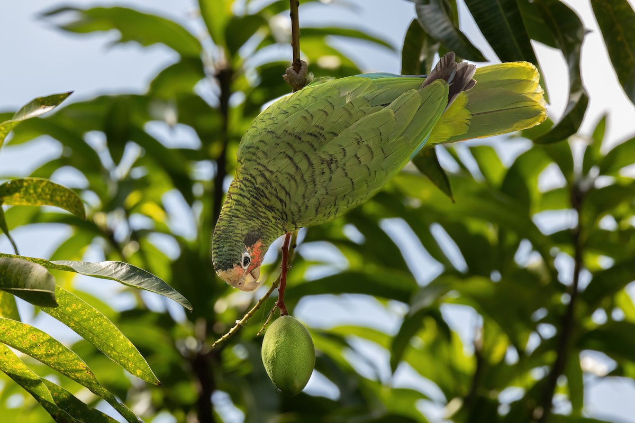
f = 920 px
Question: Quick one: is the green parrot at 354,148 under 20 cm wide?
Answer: yes

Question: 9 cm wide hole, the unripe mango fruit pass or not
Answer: yes

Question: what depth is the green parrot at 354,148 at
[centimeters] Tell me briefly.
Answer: The z-distance from the camera to the green parrot at 354,148 is 74.0 cm.

